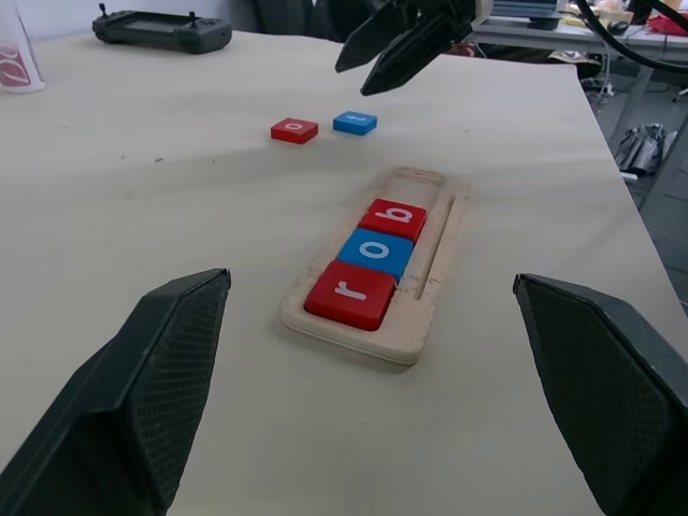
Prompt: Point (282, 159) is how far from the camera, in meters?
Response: 0.332 m

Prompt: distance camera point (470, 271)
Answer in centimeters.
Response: 22.5 cm

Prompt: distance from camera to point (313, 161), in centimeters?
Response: 33.3 cm

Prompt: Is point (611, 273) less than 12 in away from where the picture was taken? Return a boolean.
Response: True

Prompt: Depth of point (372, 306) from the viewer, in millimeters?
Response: 183 mm

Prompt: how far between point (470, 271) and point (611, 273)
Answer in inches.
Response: 3.1 in

